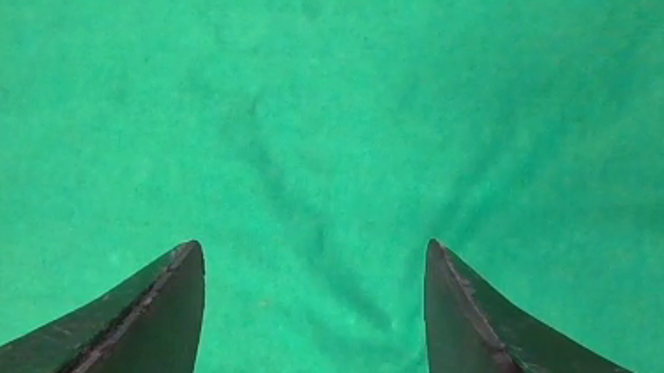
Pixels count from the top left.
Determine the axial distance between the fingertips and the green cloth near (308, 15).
10.6 centimeters.
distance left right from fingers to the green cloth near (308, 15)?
Left by 0.5 centimeters.
